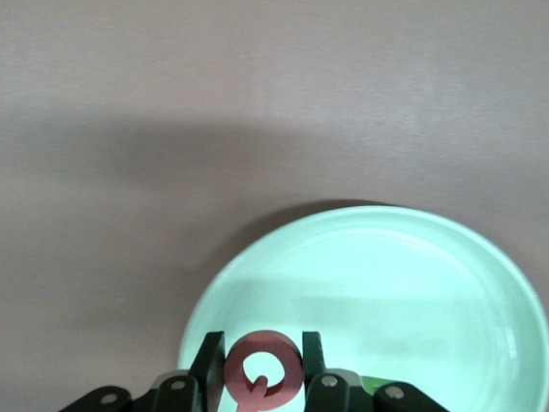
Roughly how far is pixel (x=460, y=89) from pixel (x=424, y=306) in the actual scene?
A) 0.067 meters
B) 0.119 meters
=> B) 0.119 meters
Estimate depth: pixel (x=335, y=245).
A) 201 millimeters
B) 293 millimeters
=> A) 201 millimeters
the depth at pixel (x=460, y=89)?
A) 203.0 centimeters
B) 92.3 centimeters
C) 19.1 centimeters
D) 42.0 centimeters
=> C) 19.1 centimeters
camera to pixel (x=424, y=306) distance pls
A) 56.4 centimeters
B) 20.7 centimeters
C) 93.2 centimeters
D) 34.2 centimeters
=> B) 20.7 centimeters
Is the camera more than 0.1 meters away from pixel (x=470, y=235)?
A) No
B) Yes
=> B) Yes
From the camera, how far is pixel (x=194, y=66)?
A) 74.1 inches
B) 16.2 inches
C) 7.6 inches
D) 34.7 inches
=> C) 7.6 inches
